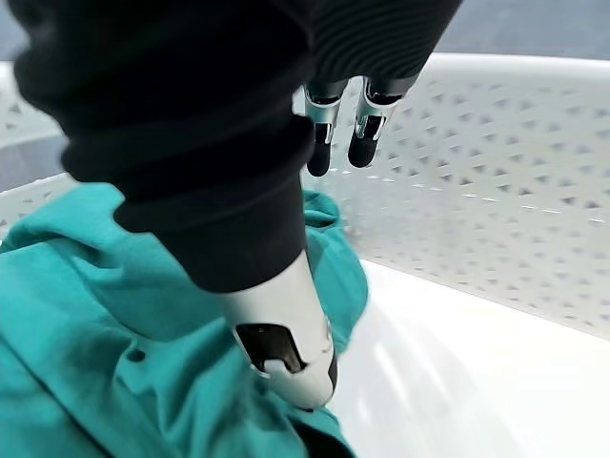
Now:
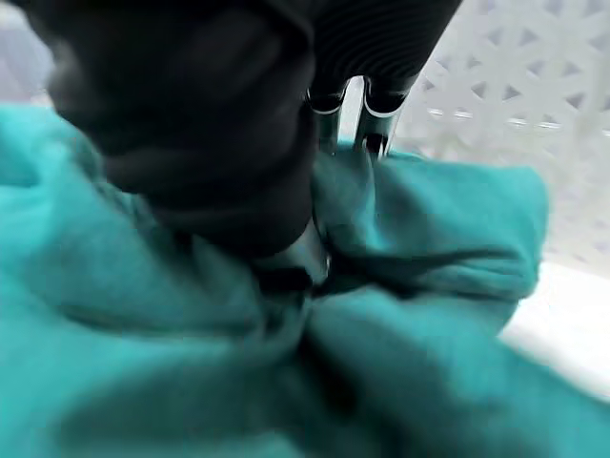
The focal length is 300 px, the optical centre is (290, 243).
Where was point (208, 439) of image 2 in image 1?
[176, 339]
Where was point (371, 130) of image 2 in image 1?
on the gripper
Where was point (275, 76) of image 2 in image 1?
on the gripper
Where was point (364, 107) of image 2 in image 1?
on the gripper
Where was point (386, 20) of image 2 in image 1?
on the gripper
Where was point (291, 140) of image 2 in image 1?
on the gripper
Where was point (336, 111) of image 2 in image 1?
on the gripper
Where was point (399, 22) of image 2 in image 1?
on the gripper
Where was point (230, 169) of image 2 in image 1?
on the gripper
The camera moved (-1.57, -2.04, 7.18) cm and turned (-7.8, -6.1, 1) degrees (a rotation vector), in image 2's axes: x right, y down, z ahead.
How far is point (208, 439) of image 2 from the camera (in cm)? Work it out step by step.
Match in image 1: (176, 339)
Lens distortion: small
With the camera's turn undone = (176, 339) rotated by (7.8, 6.1, -1) degrees = (216, 295)
Shift in y = 295 − 439 = -144 px
Pixels from centre = 295 − 243 = 52 px
Depth = (focal length × move down − pixels from centre × move ahead) ÷ shift = (300 × (-2.04) − 52 × 7.18) ÷ (-144) = (-612 − 373.36) ÷ (-144) = -985.36 ÷ (-144) = 6.8 cm
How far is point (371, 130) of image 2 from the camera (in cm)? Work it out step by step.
Match in image 1: it moves with the camera, so can't triangulate
Estimated depth ≈ 11.2 cm
